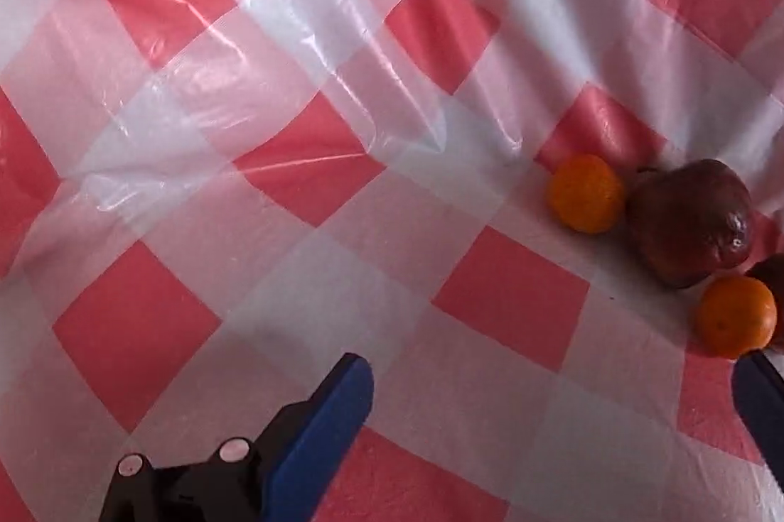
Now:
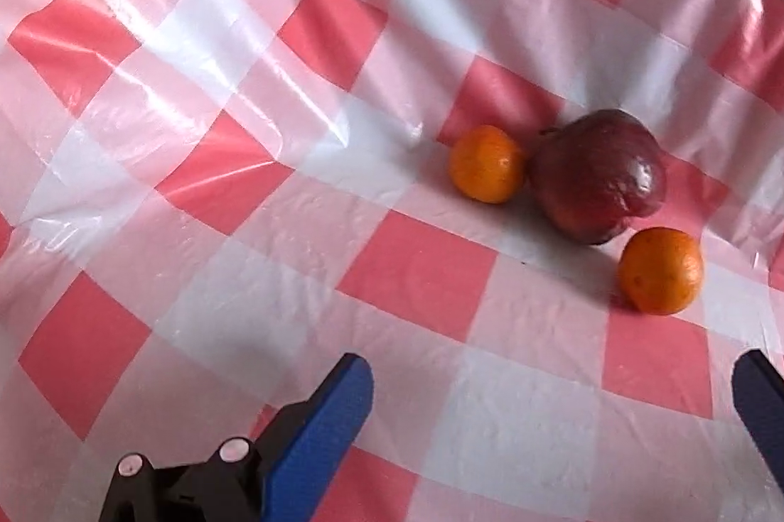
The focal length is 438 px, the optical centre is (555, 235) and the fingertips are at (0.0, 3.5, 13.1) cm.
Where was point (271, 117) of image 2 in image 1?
[368, 107]
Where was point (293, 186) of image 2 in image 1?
[385, 184]
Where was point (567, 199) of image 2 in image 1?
[665, 242]
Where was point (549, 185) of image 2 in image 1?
[648, 226]
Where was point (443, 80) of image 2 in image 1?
[548, 100]
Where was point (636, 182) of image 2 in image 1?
[732, 237]
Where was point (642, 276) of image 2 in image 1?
[725, 321]
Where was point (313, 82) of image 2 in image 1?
[416, 77]
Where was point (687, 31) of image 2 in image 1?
out of view
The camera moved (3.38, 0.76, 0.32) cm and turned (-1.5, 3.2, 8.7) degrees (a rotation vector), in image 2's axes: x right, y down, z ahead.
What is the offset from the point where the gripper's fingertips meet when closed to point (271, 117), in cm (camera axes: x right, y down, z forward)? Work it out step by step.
Match in image 1: (368, 107)
Lens distortion: too large to triangulate
Estimated depth ≈ 18.2 cm
Right of the camera ≈ -14.3 cm
Down from the camera ≈ -6.0 cm
From the fingertips = (right, down, depth) - fingertips = (-14.3, -6.0, 18.2) - (0.0, 3.5, 13.1) = (-14.3, -9.5, 5.1) cm
Between the fingers? no
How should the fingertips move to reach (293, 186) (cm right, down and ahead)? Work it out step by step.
Match in image 1: (385, 184)
Lens distortion: too large to triangulate
Estimated depth ≈ 18.4 cm
Right of the camera ≈ -12.7 cm
Down from the camera ≈ -2.4 cm
From the fingertips = (right, down, depth) - fingertips = (-12.7, -2.4, 18.4) - (0.0, 3.5, 13.1) = (-12.7, -5.9, 5.3) cm
Between the fingers? no
